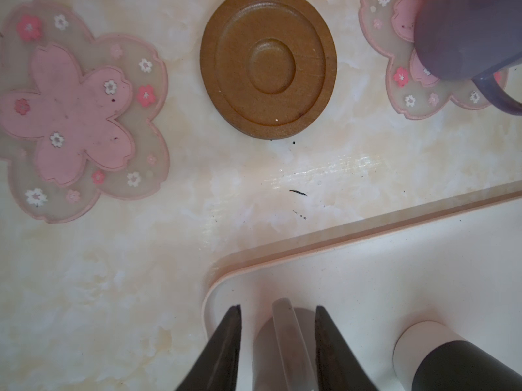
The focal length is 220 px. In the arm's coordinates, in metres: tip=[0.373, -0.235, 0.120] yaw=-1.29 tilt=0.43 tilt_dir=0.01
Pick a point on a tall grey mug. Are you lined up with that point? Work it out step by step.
Tall grey mug: at (474, 37)
Where the gripper would land: (264, 244)
Gap right in the picture: about 0.141 m
Gap up in the picture: about 0.145 m
Picture right, in the arm's axes = (cos(yaw), sin(yaw)) = (cos(-1.29), sin(-1.29)) = (0.277, -0.961)
Picture up, in the arm's axes = (-sin(yaw), cos(yaw)) = (0.961, 0.277)
Move = gap right * picture right + gap up * picture up = 0.141 * (0.277, -0.961) + 0.145 * (0.961, 0.277) = (0.178, -0.095) m
Target = tip + move = (0.373, -0.235) + (0.178, -0.095) = (0.551, -0.330) m
Length of the move = sqrt(0.178^2 + (-0.095)^2) = 0.202 m
Lined up (within 0.02 m)? 0.202 >= 0.02, so no
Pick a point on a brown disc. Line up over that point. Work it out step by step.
Brown disc: at (267, 54)
Where the gripper would land: (264, 244)
Gap right in the picture: about 0.003 m
Gap up in the picture: about 0.150 m
Picture right, in the arm's axes = (cos(yaw), sin(yaw)) = (cos(-1.29), sin(-1.29)) = (0.277, -0.961)
Picture up, in the arm's axes = (-sin(yaw), cos(yaw)) = (0.961, 0.277)
Move = gap right * picture right + gap up * picture up = 0.003 * (0.277, -0.961) + 0.150 * (0.961, 0.277) = (0.145, 0.039) m
Target = tip + move = (0.373, -0.235) + (0.145, 0.039) = (0.518, -0.196) m
Length of the move = sqrt(0.145^2 + 0.039^2) = 0.150 m
Already lined up (within 0.02 m)? 0.150 >= 0.02, so no
